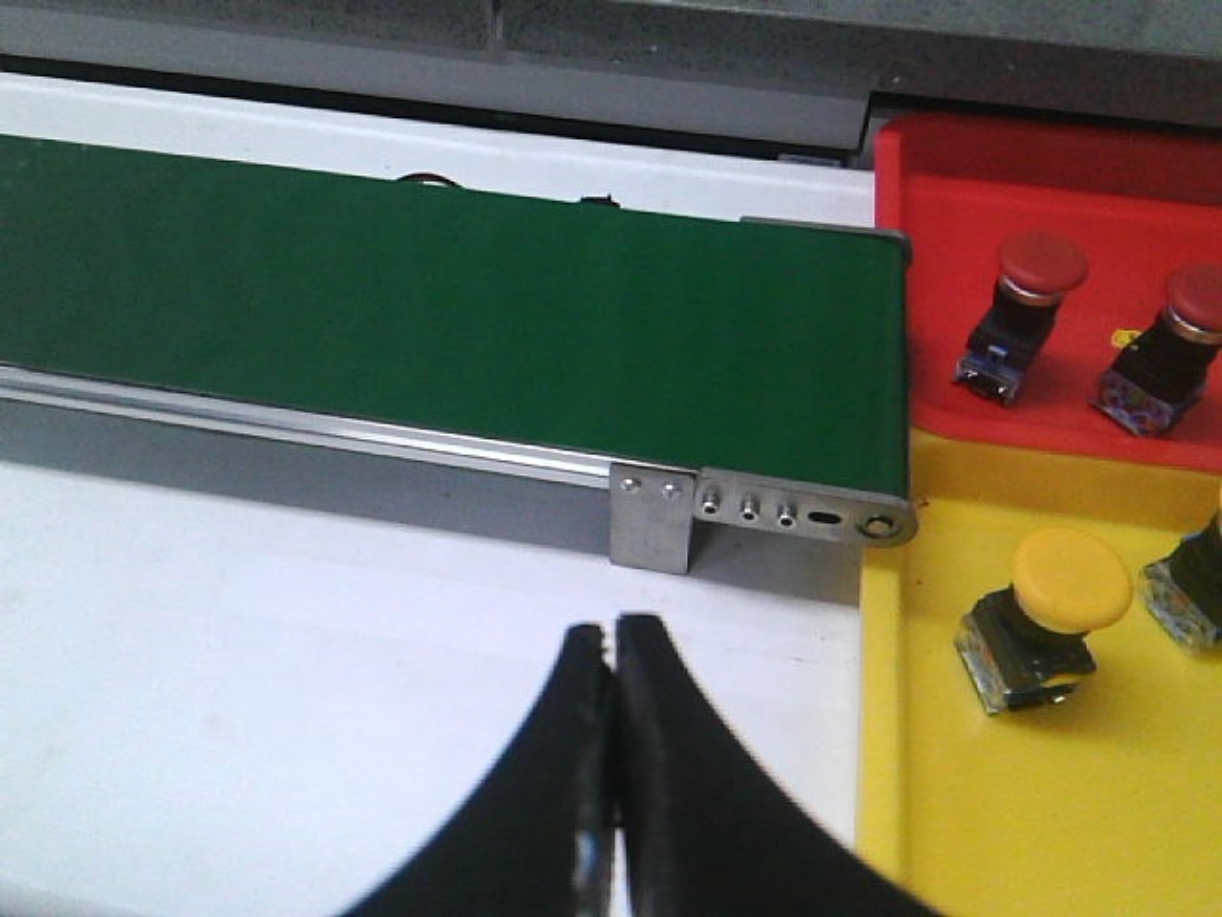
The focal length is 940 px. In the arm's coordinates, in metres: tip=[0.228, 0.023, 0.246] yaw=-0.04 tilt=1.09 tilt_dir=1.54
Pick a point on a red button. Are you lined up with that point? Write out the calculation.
Red button: at (1041, 262)
Where the gripper would land if it went straight down: below the image
Offset right in the image ≈ 0.181 m
Offset up in the image ≈ 0.273 m
Image right, in the arm's axes = (cos(yaw), sin(yaw)) = (cos(-0.04), sin(-0.04)) = (0.999, -0.040)
Image up, in the arm's axes = (-sin(yaw), cos(yaw)) = (0.040, 0.999)
Move = offset right × image right + offset up × image up = 0.181 × (0.999, -0.040) + 0.273 × (0.040, 0.999) = (0.192, 0.265) m
Goal = tip + move = (0.228, 0.023) + (0.192, 0.265) = (0.420, 0.288) m
Distance to move = √(0.192² + 0.265²) = 0.327 m
Lined up (within 0.02 m)? 0.327 ≥ 0.02, so no
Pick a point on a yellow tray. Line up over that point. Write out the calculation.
Yellow tray: at (1079, 807)
Where the gripper would land if it went straight down: below the image
Offset right in the image ≈ 0.157 m
Offset up in the image ≈ 0.071 m
Image right, in the arm's axes = (cos(yaw), sin(yaw)) = (cos(-0.04), sin(-0.04)) = (0.999, -0.040)
Image up, in the arm's axes = (-sin(yaw), cos(yaw)) = (0.040, 0.999)
Move = offset right × image right + offset up × image up = 0.157 × (0.999, -0.040) + 0.071 × (0.040, 0.999) = (0.160, 0.065) m
Goal = tip + move = (0.228, 0.023) + (0.160, 0.065) = (0.388, 0.088) m
Distance to move = √(0.160² + 0.065²) = 0.173 m
Lined up already (within 0.02 m)? 0.173 ≥ 0.02, so no
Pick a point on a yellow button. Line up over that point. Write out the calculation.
Yellow button: at (1072, 581)
Where the gripper would land if it went straight down: below the image
Offset right in the image ≈ 0.144 m
Offset up in the image ≈ 0.116 m
Image right, in the arm's axes = (cos(yaw), sin(yaw)) = (cos(-0.04), sin(-0.04)) = (0.999, -0.040)
Image up, in the arm's axes = (-sin(yaw), cos(yaw)) = (0.040, 0.999)
Move = offset right × image right + offset up × image up = 0.144 × (0.999, -0.040) + 0.116 × (0.040, 0.999) = (0.148, 0.110) m
Goal = tip + move = (0.228, 0.023) + (0.148, 0.110) = (0.376, 0.133) m
Distance to move = √(0.148² + 0.110²) = 0.184 m
Lined up already (within 0.02 m)? 0.184 ≥ 0.02, so no
